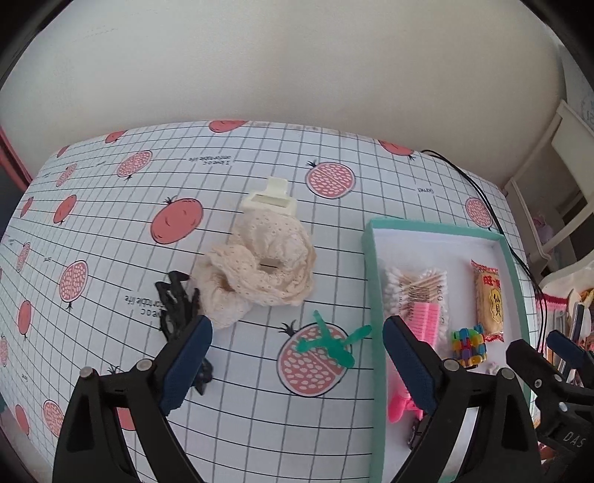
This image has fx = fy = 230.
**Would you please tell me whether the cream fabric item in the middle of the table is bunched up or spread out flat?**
Bunched up

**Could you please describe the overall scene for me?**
A table with a white grid-patterned cover decorated with red fruit drawings stands against a pale wall. On it are a bunched cream fabric item, a pale clip, a black item and a green item, next to a green-rimmed tray holding several small things. Dark gripper fingers reach in from the bottom of the view.

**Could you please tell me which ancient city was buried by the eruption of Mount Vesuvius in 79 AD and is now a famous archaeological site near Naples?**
Pompeii

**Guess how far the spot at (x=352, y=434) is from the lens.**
15.1 cm

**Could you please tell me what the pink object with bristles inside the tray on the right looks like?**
A pink hairbrush or comb

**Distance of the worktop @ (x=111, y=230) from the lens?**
23.6 cm

